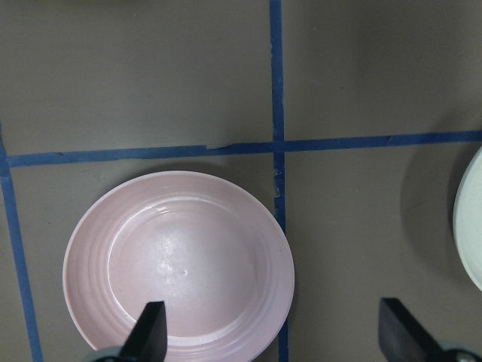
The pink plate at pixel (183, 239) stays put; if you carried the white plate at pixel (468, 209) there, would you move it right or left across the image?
Left.

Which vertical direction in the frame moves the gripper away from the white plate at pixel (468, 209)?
Down.

